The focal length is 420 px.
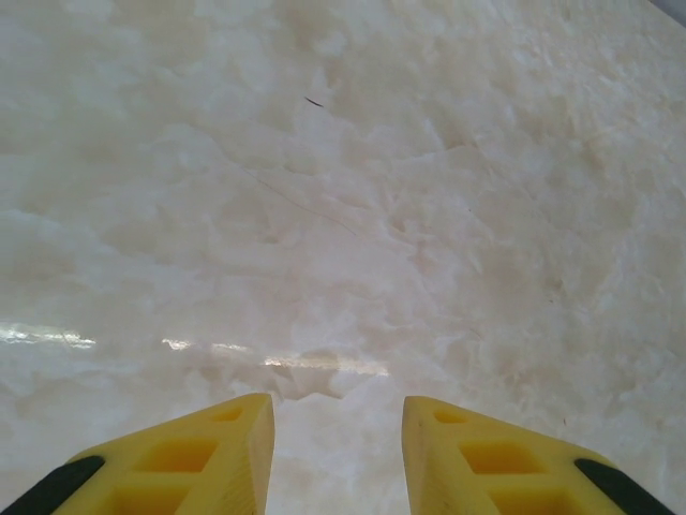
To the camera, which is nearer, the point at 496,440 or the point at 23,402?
the point at 496,440

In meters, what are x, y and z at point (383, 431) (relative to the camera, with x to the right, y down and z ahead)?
(0.028, 0.100, 0.248)

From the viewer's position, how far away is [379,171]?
27.1 cm

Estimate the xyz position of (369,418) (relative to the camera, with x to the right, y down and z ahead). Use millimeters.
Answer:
(19, 92, 245)

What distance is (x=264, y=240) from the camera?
0.23m

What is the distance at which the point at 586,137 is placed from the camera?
1.228 ft

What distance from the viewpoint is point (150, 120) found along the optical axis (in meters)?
0.21

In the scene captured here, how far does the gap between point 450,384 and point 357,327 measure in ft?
0.26

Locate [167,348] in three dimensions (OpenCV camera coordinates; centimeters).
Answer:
(-8.2, 4.2, 20.4)

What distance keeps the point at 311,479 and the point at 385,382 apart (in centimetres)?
6.7

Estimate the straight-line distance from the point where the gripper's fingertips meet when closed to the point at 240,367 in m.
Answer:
0.14

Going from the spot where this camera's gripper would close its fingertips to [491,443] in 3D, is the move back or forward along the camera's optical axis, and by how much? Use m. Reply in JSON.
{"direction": "back", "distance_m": 0.024}

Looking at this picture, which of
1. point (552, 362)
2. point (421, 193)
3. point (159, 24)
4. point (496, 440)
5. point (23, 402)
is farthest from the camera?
point (552, 362)

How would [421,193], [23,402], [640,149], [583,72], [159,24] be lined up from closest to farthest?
[23,402]
[159,24]
[421,193]
[583,72]
[640,149]

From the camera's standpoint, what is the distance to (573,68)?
380 mm

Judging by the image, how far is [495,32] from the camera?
33.9 cm

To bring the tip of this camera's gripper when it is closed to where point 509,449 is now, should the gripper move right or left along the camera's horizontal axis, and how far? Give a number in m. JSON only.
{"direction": "right", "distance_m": 0.028}

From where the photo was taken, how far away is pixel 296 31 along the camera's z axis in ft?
0.84

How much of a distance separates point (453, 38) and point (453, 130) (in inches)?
2.97

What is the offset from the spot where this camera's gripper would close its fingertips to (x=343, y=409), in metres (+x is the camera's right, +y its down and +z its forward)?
(0.003, 0.050, 0.145)

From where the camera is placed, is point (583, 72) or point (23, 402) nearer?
point (23, 402)

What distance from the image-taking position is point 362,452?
241mm

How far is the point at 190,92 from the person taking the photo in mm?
224

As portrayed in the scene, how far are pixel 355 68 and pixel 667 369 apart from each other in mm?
383

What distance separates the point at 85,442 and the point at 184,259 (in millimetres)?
92

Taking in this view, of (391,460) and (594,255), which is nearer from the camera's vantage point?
(391,460)

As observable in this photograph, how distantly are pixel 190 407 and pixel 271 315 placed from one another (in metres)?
0.06
